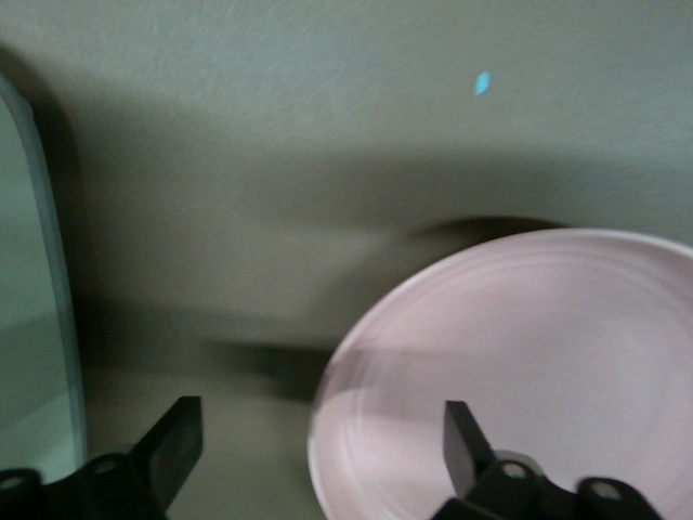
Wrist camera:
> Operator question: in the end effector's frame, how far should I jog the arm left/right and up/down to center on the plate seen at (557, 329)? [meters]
Go 0.099 meters to the right and 0.033 meters up.
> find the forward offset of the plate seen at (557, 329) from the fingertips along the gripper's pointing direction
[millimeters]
18 millimeters from the fingertips.
